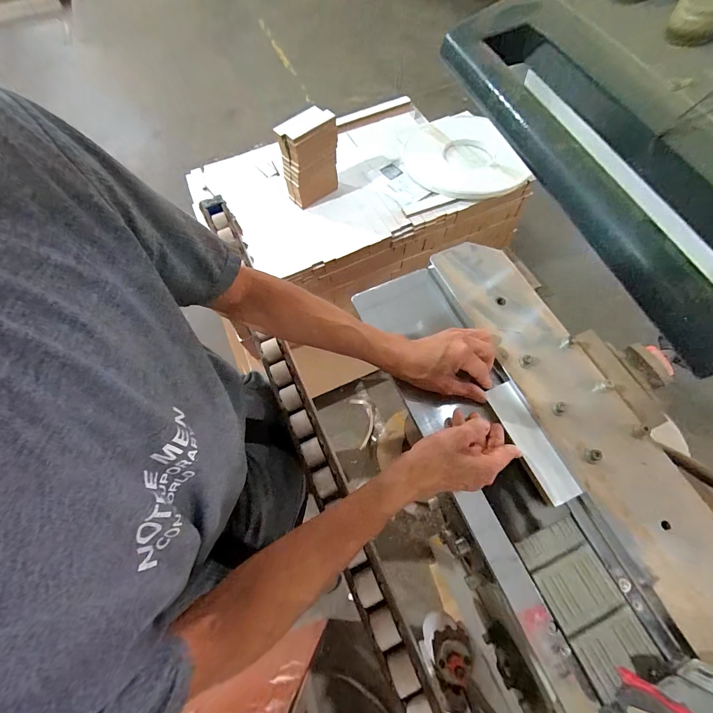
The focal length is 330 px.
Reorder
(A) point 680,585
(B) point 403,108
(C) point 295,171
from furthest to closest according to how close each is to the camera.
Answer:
(B) point 403,108 → (C) point 295,171 → (A) point 680,585

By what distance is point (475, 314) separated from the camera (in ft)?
1.531

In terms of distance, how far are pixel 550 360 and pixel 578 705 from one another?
0.359 metres

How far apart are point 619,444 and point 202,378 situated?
1.547 feet

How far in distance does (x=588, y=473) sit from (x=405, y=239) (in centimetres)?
85.6

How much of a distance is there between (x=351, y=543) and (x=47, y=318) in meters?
0.290

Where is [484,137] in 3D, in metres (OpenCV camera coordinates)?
(0.421, -0.719, 1.077)

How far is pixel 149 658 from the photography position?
22.3 centimetres

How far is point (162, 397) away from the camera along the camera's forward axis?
237 millimetres

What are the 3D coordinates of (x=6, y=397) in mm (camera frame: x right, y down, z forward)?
(-160, 19, 151)

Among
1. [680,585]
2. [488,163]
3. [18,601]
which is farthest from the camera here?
[488,163]

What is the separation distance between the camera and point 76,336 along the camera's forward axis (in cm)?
18.2

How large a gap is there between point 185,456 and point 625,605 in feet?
1.528

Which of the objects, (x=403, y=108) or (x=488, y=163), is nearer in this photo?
(x=488, y=163)

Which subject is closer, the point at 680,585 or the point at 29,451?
the point at 29,451

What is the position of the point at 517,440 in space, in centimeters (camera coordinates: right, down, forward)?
(19.9, 10.4, 40.6)

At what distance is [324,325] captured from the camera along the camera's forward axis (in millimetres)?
422

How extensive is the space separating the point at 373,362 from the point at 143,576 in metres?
0.297

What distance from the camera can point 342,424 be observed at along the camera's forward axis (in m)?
1.360

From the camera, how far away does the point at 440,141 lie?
1155 millimetres

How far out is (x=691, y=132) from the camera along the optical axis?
0.615ft

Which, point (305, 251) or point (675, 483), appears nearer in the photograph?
point (675, 483)

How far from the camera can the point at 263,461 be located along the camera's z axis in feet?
1.429
